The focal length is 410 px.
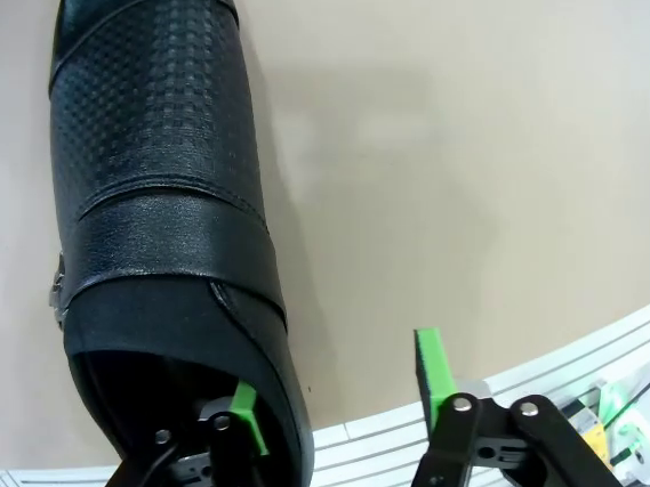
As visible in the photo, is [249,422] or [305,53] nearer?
[249,422]

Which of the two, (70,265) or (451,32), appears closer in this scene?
(70,265)

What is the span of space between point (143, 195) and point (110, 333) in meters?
0.04

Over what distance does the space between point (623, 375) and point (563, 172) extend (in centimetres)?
38.6

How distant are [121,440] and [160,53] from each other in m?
0.13

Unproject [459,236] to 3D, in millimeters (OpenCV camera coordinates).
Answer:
(65, -3, 192)

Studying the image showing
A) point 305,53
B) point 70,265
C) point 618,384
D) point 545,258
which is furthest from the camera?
point 618,384

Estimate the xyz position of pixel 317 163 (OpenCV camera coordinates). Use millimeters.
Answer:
(-4, -35, 178)

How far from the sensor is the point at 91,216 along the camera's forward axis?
0.349 feet

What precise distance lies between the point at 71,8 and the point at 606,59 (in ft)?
0.85

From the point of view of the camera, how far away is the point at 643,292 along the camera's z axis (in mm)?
215

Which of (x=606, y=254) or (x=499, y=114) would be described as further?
(x=606, y=254)

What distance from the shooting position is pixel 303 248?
188 millimetres

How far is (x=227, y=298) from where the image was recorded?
4.09 inches

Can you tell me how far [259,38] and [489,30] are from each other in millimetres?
106

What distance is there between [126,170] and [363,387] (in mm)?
162

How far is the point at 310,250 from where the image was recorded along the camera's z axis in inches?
7.40

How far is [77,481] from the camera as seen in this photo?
387 mm

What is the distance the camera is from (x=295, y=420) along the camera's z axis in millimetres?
114

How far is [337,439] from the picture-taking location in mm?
386

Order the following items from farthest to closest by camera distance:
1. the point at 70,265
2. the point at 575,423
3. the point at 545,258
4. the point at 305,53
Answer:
1. the point at 575,423
2. the point at 545,258
3. the point at 305,53
4. the point at 70,265

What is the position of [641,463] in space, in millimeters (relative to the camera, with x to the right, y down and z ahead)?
(419, 297, 376)

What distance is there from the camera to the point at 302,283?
7.56 inches
